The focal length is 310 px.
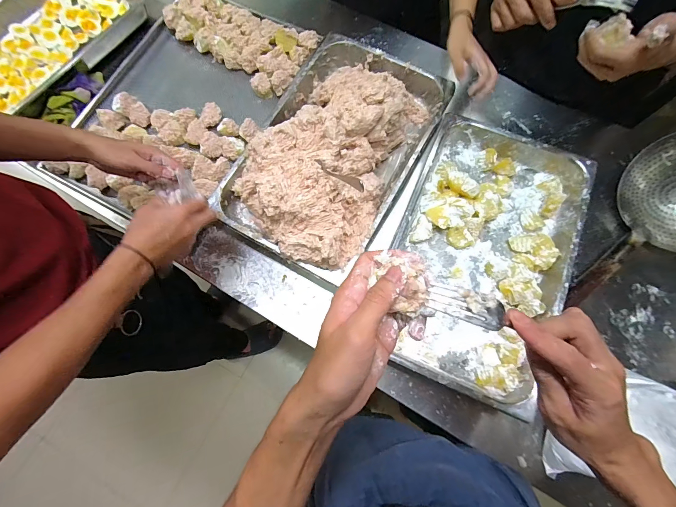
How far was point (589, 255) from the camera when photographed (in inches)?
26.58

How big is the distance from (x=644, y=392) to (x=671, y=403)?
3.7cm

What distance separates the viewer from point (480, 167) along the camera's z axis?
727 millimetres

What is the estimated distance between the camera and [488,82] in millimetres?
603

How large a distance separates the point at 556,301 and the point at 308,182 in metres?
0.505

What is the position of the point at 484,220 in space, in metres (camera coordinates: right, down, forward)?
(0.307, -0.070, 0.656)

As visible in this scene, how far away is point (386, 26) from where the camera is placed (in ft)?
2.882

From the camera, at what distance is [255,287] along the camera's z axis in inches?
25.73

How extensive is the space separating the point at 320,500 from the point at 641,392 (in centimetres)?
47.0

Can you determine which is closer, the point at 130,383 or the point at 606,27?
the point at 606,27

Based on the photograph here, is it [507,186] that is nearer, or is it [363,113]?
[363,113]

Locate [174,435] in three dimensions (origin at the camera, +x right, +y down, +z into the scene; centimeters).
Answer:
(-90.7, 101.0, 173.6)

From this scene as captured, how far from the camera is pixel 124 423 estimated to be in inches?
67.39

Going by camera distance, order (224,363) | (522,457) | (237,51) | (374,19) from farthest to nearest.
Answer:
(224,363), (374,19), (237,51), (522,457)

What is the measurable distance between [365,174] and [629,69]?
43.8cm

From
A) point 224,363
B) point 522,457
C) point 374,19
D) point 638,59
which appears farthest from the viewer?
point 224,363

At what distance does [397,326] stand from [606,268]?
60.0 cm

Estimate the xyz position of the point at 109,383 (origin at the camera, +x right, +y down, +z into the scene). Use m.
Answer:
(-1.199, 0.681, 1.643)

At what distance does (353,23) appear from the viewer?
35.16 inches

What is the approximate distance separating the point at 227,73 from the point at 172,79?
153 millimetres

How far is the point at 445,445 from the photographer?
1.650 feet

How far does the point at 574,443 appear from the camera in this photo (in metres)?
0.274
